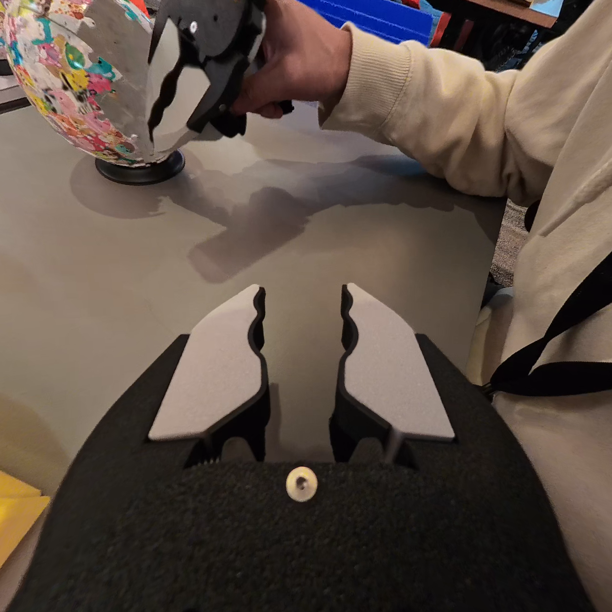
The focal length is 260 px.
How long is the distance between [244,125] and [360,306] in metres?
0.244

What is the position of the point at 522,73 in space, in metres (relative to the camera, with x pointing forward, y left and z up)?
(0.268, -0.226, 0.243)

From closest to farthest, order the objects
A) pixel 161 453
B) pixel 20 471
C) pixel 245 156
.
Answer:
pixel 161 453 < pixel 20 471 < pixel 245 156

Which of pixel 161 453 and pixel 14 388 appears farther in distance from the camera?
pixel 14 388

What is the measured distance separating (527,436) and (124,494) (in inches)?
9.51

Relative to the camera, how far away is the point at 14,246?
0.715 ft

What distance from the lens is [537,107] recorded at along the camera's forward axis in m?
0.253

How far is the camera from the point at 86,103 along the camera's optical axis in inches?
7.79

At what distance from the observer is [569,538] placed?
14.6 cm

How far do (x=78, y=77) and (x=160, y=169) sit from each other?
98 mm

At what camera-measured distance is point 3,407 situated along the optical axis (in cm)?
16.0

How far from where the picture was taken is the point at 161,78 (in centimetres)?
21.4

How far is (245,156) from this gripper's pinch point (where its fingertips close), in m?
0.274

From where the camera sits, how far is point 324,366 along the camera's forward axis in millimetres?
204

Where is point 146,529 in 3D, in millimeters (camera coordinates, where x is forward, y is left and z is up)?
(43, 27, -38)

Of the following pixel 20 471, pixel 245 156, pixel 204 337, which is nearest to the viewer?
pixel 204 337

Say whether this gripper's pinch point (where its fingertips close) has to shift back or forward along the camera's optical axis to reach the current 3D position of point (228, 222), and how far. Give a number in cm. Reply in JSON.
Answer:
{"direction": "forward", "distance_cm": 12.4}

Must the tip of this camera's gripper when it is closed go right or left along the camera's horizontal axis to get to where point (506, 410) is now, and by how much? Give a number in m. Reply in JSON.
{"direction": "right", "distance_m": 0.161}

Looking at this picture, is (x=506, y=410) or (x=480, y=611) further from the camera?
(x=506, y=410)

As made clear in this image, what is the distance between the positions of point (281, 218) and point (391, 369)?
242 mm

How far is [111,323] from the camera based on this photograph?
19.7 centimetres

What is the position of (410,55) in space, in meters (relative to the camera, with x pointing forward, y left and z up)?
(0.242, -0.098, 0.236)

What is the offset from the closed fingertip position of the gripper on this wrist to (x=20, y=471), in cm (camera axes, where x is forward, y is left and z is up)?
(0.3, 16.1, -10.4)

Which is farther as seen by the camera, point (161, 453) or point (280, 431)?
point (280, 431)

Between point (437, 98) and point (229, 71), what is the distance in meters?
0.204

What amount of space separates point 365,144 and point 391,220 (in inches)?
6.50

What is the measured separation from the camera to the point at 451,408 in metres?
0.067
